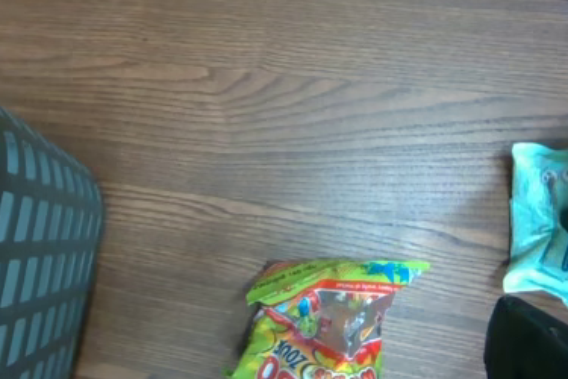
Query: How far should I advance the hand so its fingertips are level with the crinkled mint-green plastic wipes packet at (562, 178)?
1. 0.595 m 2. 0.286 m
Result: 2.
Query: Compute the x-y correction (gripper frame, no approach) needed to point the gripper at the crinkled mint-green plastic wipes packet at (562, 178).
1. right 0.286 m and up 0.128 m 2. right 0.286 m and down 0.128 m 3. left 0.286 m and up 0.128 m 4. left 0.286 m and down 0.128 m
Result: 2.
